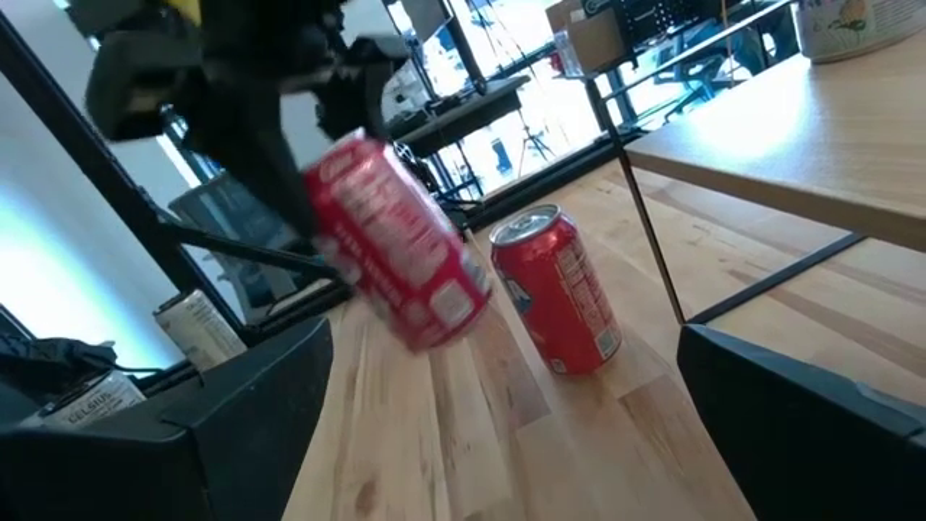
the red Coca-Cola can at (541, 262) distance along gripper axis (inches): 8.0
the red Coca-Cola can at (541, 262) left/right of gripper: right
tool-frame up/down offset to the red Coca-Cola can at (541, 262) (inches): 2.2 down
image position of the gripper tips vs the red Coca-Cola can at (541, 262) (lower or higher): lower
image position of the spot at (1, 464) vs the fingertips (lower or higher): lower
